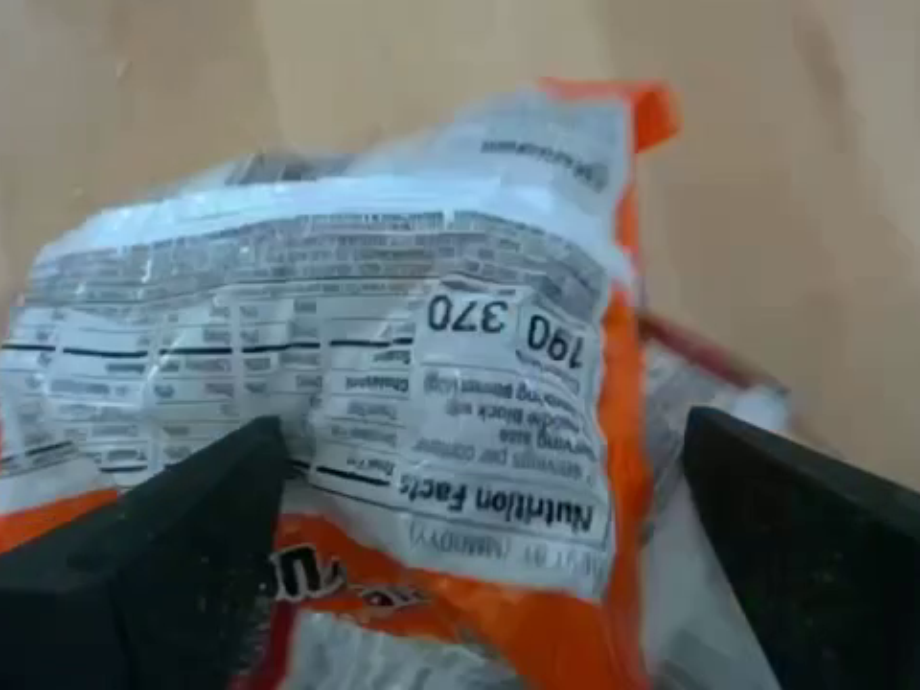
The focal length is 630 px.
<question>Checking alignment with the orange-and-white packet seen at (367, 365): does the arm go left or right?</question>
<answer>Left.</answer>
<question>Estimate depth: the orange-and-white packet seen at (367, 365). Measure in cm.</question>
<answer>10 centimeters.</answer>
